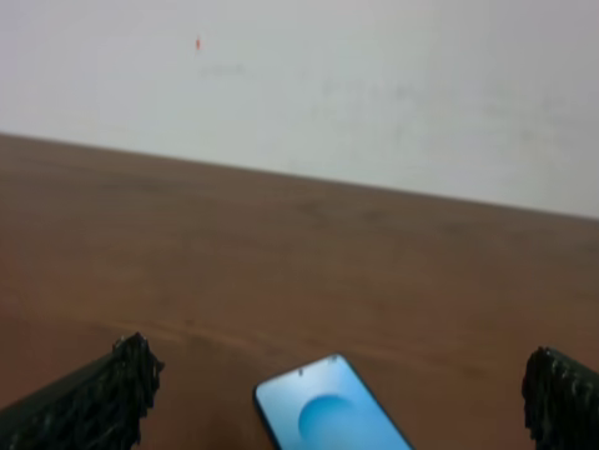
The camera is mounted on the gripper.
- distance from camera to the point at (94, 113)?
- 60.6cm
- Does the point at (200, 171) sit beyond the 80cm mark from the camera? Answer yes or no.
- no
- distance camera the point at (539, 29)
- 49.0cm
- quick q: the point at (557, 343) under 50cm from the cam? Answer yes or no.
- yes
- What's the depth of the point at (79, 401) in this frame?
- 7.8cm
- Estimate how far from the lens the point at (97, 171) is.
- 56.6cm
- Tell me how far into the scene the point at (451, 181) sits, measured from the camera.
- 60.1cm
